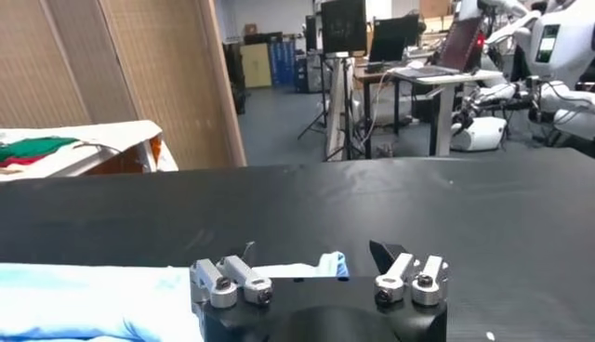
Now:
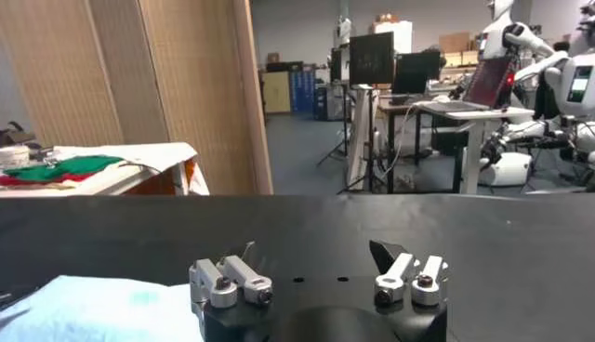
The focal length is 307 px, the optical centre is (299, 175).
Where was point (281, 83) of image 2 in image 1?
[260, 55]
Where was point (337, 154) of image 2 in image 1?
[318, 126]
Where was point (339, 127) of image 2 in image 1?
[319, 99]
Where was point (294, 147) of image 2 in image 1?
[274, 121]
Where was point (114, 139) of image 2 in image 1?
[79, 120]
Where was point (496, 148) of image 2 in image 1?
[469, 112]
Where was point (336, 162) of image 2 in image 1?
[316, 134]
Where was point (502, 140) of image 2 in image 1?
[474, 104]
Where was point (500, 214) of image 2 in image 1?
[445, 175]
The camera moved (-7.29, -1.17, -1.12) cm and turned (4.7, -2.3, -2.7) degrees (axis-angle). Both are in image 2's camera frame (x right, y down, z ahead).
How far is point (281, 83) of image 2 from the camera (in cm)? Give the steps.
In image 1: (260, 55)
Lens distortion: small
Corrected for the turn = (260, 55) rotated by (-4.7, 2.3, 2.7) degrees = (278, 82)
Shift in x = 278 − 281 = -3 px, too small to triangulate
Depth ≈ 651.8 cm
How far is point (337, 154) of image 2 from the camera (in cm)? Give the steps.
In image 1: (318, 126)
Lens distortion: small
Corrected for the turn = (318, 126) rotated by (-4.7, 2.3, 2.7) degrees = (332, 153)
Shift in x = 332 − 337 = -5 px, too small to triangulate
Depth ≈ 383.9 cm
